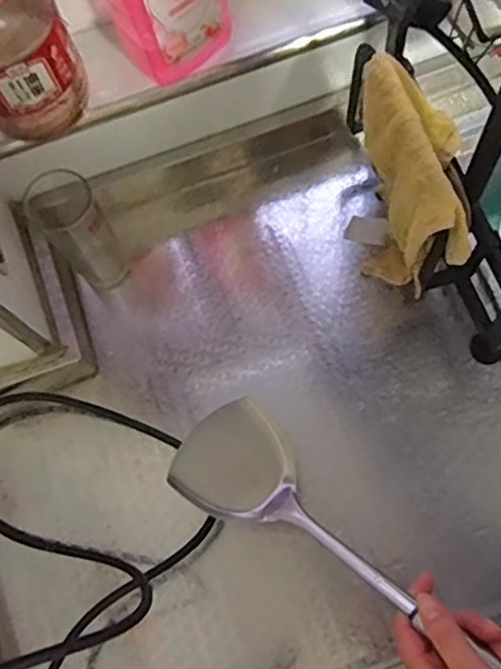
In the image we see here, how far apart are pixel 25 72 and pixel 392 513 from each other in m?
0.670

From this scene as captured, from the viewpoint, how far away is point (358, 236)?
0.699 metres

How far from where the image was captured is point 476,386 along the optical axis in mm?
635

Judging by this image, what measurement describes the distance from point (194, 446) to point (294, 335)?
42.0 centimetres

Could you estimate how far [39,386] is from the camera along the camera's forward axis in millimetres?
648

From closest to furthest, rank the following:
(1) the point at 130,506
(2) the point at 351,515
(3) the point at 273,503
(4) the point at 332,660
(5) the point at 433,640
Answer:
1. (5) the point at 433,640
2. (3) the point at 273,503
3. (1) the point at 130,506
4. (4) the point at 332,660
5. (2) the point at 351,515

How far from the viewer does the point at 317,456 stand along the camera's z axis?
883 mm

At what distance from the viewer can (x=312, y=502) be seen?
0.866 m

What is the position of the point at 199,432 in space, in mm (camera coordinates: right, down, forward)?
(-42, 82, 540)

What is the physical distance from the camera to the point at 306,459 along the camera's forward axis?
2.898 ft

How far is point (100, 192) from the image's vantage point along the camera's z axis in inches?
27.61

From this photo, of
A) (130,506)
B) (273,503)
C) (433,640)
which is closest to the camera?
(433,640)

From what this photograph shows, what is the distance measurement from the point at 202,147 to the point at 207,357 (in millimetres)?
341

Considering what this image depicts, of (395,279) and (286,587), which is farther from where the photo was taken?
(286,587)

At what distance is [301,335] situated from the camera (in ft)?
3.045

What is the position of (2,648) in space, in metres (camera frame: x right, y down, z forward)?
(-0.230, 0.293, 0.602)

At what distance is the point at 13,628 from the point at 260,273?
0.563 m

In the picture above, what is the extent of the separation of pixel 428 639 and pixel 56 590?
39.2 centimetres

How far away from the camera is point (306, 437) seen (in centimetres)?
88.9

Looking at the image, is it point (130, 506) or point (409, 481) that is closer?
point (130, 506)

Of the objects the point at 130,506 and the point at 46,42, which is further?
the point at 130,506

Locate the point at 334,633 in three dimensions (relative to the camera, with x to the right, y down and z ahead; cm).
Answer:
(10.7, 38.1, 79.8)

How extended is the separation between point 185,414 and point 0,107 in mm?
487
